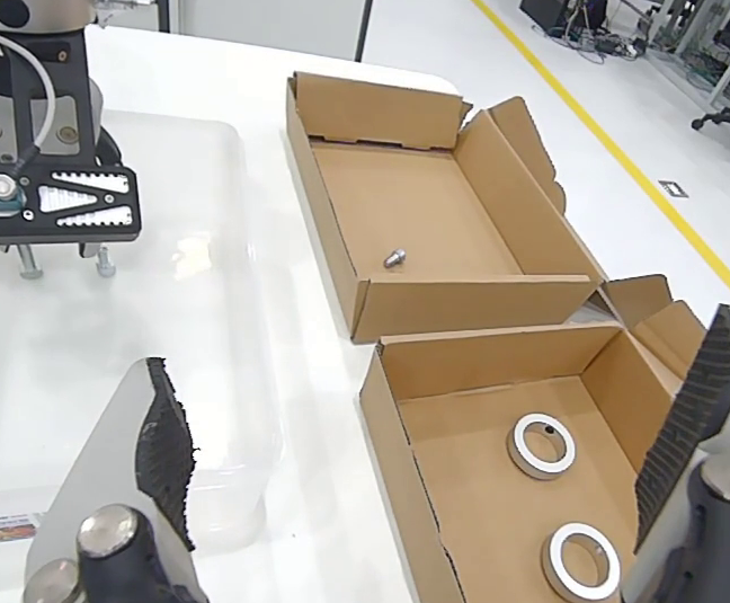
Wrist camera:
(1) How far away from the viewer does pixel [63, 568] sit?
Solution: Around 80 mm.
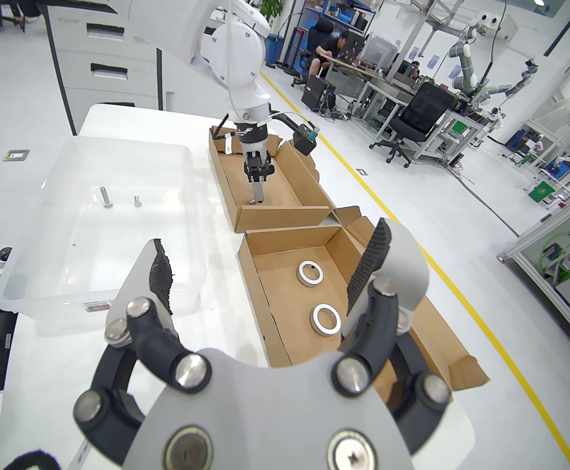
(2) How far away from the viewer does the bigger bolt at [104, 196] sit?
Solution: Around 377 mm.
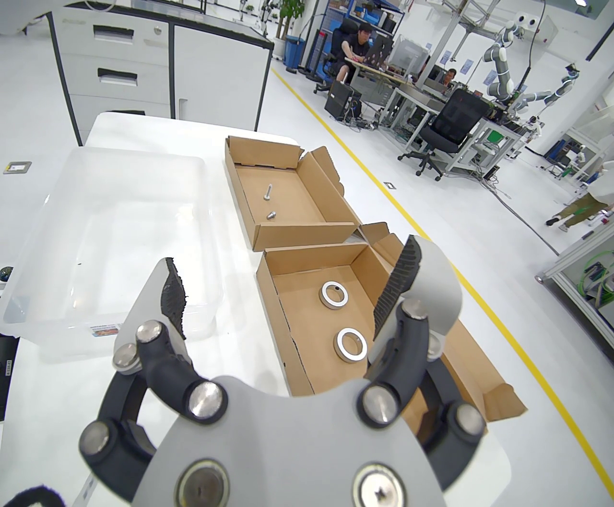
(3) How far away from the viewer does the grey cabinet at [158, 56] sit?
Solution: Around 797 mm.
